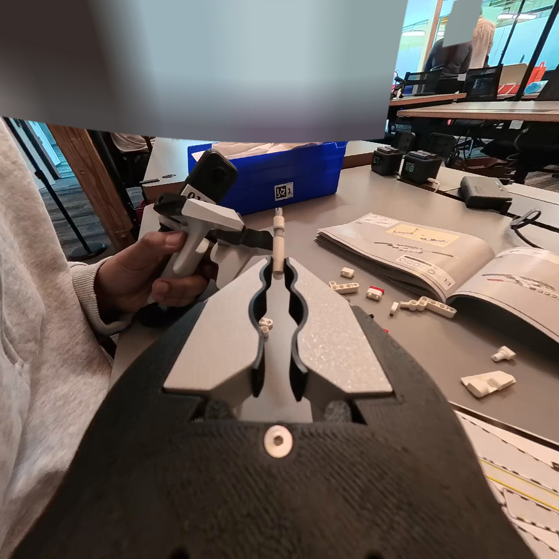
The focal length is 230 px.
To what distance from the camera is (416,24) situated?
4916 millimetres

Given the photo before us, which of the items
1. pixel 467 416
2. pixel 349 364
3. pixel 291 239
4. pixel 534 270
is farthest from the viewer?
pixel 291 239

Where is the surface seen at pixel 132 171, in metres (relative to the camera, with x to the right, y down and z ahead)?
(-1.205, -0.887, 1.928)

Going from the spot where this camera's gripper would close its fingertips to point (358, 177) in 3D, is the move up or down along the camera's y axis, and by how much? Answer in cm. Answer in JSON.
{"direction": "up", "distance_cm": 24.9}

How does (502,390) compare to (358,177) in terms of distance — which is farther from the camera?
(358,177)

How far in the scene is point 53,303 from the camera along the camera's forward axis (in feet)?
0.65

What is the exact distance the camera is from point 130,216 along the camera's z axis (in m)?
0.70

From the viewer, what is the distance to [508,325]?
0.22 m

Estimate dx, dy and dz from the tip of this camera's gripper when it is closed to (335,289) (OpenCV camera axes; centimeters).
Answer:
(6.3, 2.5, 11.1)

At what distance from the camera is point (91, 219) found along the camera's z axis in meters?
2.40

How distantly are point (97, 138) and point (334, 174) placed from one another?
22.86 inches

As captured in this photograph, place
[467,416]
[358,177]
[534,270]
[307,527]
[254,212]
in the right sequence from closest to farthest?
[307,527], [467,416], [534,270], [254,212], [358,177]

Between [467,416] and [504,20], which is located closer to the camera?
[467,416]

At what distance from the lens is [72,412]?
0.17 meters

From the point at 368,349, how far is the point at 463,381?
0.16 meters

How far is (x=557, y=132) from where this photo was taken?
1174 millimetres

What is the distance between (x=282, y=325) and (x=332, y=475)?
18.9cm

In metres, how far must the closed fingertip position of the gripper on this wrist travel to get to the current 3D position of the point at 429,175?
0.55

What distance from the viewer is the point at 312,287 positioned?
10.5 cm

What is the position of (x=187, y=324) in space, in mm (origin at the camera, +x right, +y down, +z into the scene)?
(-33, 16, 85)

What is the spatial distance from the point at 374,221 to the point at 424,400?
0.36 m

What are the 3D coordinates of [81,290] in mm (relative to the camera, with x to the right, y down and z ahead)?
(-188, 11, 222)

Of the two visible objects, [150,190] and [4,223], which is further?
[150,190]

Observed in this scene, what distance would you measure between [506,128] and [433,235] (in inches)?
77.22

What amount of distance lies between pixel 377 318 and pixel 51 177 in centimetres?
561.0

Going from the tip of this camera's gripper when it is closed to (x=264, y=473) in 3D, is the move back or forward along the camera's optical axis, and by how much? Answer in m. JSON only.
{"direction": "back", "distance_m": 0.107}

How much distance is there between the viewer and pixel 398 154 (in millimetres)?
573
